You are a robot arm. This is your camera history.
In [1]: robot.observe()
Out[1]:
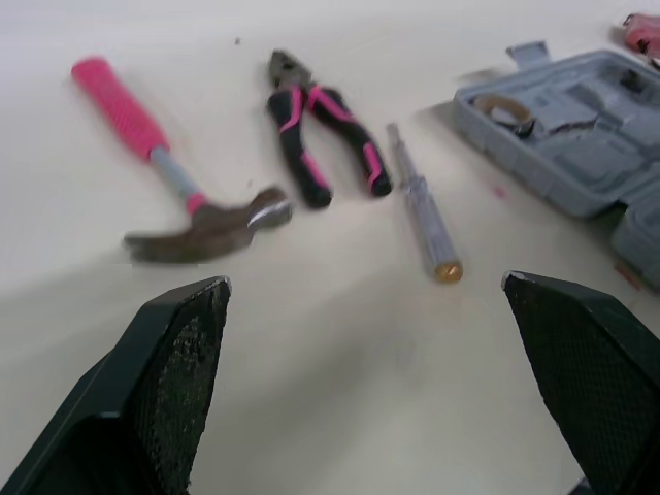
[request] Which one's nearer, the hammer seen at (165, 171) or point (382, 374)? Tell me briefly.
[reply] Should be point (382, 374).
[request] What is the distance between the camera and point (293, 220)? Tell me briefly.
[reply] Close to 7.5 inches.
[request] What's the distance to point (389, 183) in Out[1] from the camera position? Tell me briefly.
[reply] 8.2 inches, roughly.
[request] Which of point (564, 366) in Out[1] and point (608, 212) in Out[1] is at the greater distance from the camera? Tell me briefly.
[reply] Point (608, 212) in Out[1] is deeper.
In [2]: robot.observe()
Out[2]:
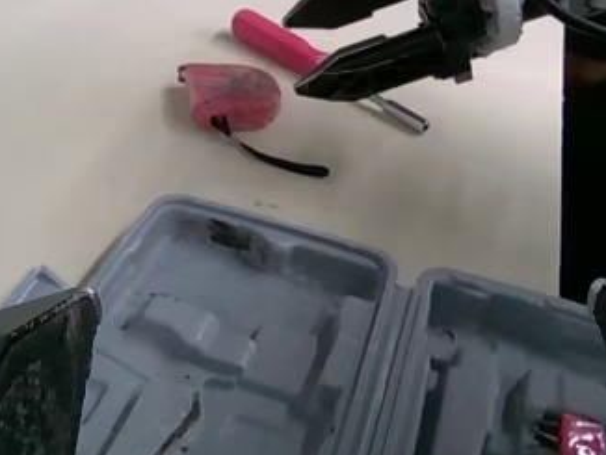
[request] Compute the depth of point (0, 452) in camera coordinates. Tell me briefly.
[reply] Estimated at 2.7 inches.
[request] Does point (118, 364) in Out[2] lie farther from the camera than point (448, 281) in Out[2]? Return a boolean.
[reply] False
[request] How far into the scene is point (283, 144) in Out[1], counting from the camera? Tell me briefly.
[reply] Estimated at 8.6 inches.
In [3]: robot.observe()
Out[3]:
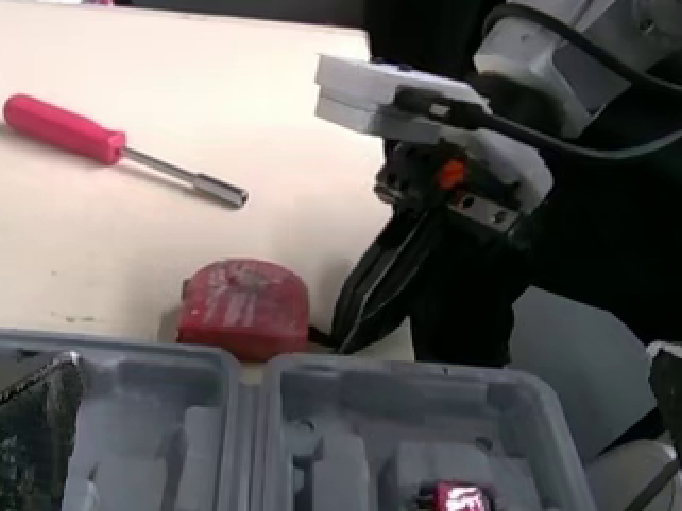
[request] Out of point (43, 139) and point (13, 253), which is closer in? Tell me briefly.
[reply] Going with point (13, 253).
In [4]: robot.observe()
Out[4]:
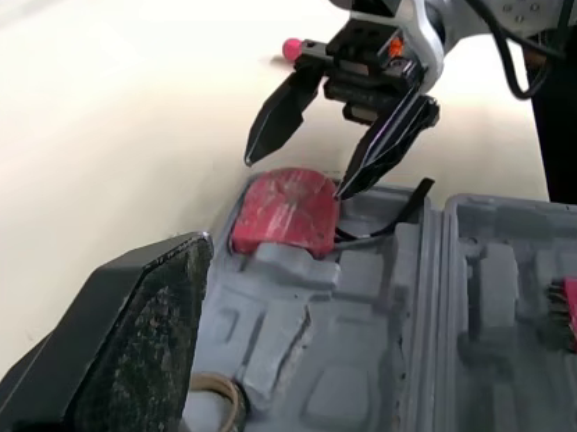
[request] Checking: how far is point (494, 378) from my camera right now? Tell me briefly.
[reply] Approximately 9.3 inches.
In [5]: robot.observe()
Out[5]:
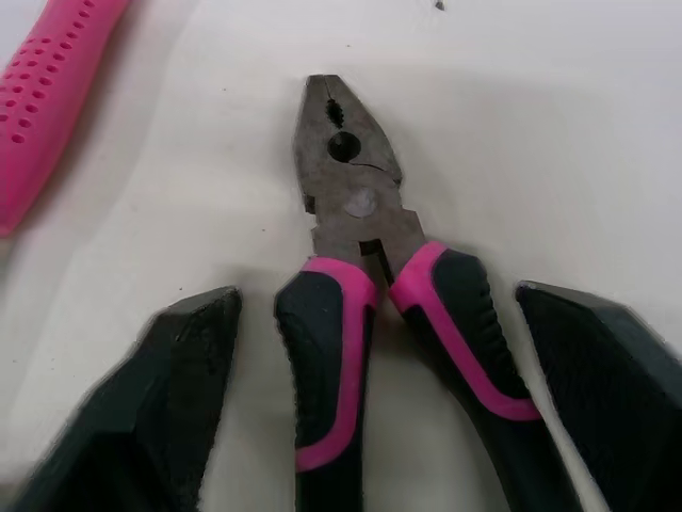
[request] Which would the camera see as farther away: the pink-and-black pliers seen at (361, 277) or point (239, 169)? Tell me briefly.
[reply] My answer is point (239, 169).
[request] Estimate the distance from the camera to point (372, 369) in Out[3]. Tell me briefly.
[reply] Roughly 13.3 inches from the viewpoint.
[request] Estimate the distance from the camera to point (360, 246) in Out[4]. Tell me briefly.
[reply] It's 12.2 inches away.
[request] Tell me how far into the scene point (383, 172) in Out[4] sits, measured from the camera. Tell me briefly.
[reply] About 12.0 inches from the camera.
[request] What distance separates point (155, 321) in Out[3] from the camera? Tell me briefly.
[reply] Somewhere near 14.6 inches.
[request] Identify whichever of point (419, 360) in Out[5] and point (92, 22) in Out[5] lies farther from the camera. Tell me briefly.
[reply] That's point (92, 22) in Out[5].
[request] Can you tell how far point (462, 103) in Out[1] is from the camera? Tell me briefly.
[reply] 10.2 inches, roughly.
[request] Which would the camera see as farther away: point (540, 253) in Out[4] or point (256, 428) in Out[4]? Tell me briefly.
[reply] Probably point (540, 253) in Out[4].
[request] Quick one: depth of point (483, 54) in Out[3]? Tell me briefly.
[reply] About 15.2 inches from the camera.
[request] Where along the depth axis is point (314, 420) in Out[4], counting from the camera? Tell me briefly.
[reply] Around 9.0 inches.
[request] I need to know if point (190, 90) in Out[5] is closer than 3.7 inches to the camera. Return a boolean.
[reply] False
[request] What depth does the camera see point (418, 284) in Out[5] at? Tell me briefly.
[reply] I'd estimate 3.6 inches.
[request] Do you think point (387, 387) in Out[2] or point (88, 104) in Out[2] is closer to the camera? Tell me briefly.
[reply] Point (387, 387) in Out[2] sits closer.
